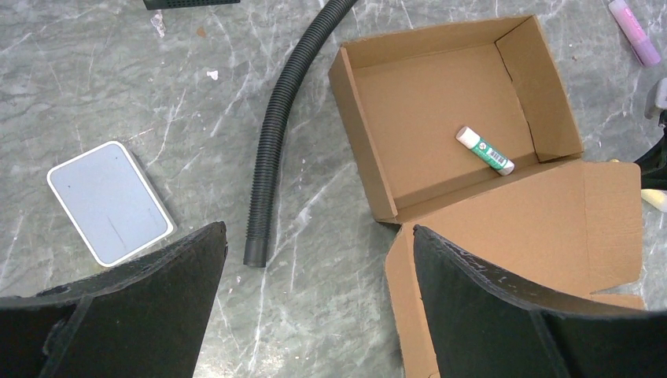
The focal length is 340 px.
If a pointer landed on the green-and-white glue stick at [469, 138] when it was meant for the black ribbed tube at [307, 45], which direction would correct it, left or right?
left
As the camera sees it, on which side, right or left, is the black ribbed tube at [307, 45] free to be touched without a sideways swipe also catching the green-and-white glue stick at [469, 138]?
left
